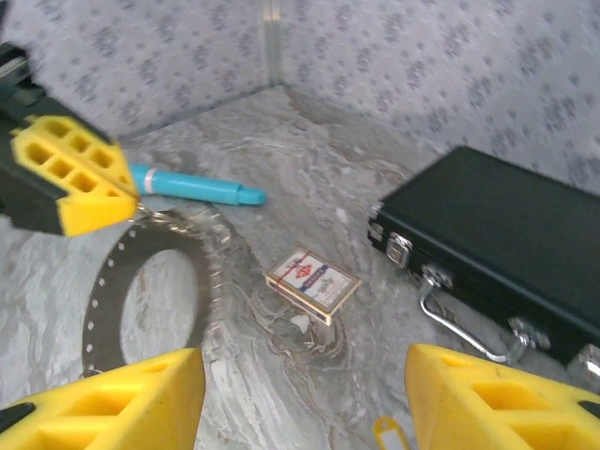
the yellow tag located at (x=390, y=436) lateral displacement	Right: 7.2 centimetres.
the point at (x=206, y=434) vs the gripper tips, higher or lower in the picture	Lower.
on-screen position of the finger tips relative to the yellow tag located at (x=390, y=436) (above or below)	Above.
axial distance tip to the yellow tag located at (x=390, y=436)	12.3 centimetres.
